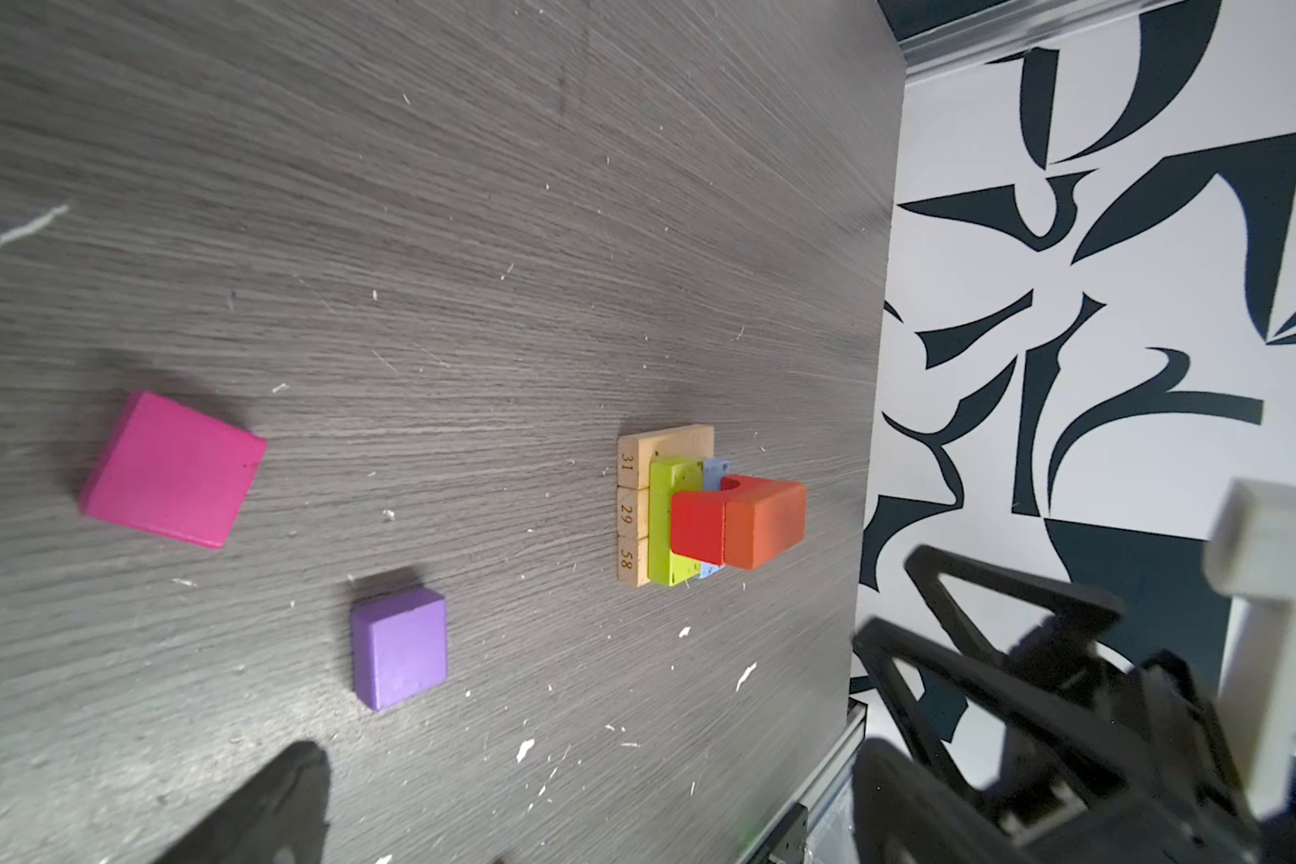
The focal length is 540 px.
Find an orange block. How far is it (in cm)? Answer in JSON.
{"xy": [766, 507], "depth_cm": 24.7}
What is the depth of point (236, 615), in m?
0.160
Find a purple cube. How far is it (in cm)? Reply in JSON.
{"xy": [399, 624], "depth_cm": 18.2}
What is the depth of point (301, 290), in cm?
16.4
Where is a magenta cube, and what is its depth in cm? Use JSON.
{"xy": [172, 476], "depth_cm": 13.3}
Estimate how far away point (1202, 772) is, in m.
0.153
